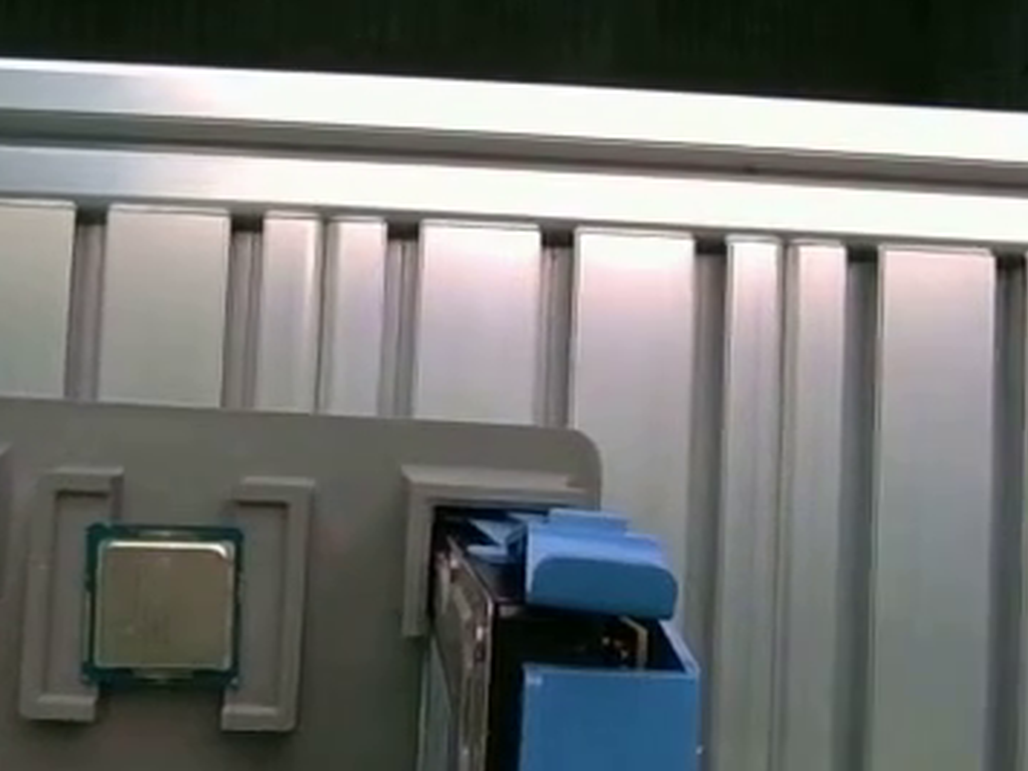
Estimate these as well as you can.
Were the small square chip near x=163, y=604 and the disk swapped, would the camera then see the disk to the right or left of the small square chip near x=163, y=604? Answer in JSON. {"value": "left"}
If tape were laid horizontally from the left edge of the picture, which would it reach using less tape, the disk or the small square chip near x=163, y=604? Answer in JSON. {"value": "the small square chip"}
After exchanging the positions of the disk and the small square chip near x=163, y=604, would the camera see the small square chip near x=163, y=604 as the nearer of the two? Answer in JSON. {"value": "yes"}
